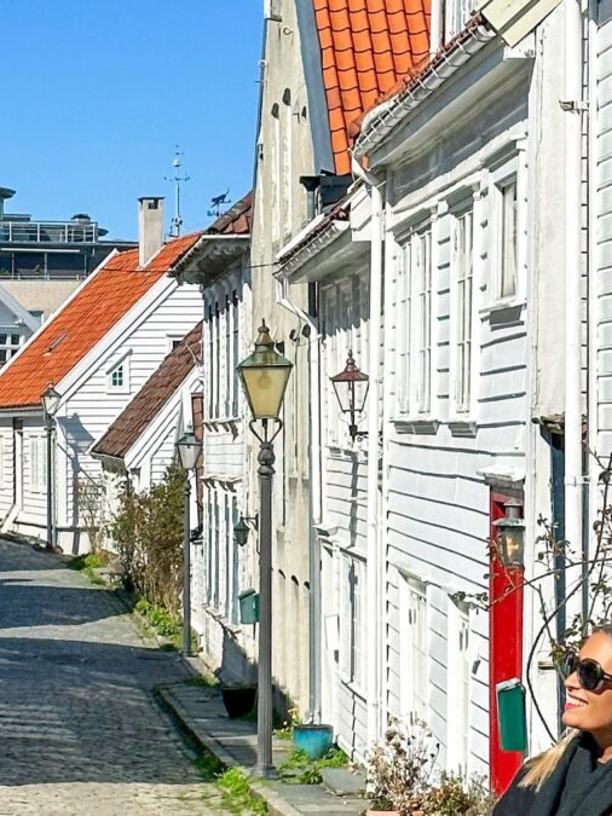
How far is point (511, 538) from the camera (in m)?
11.383
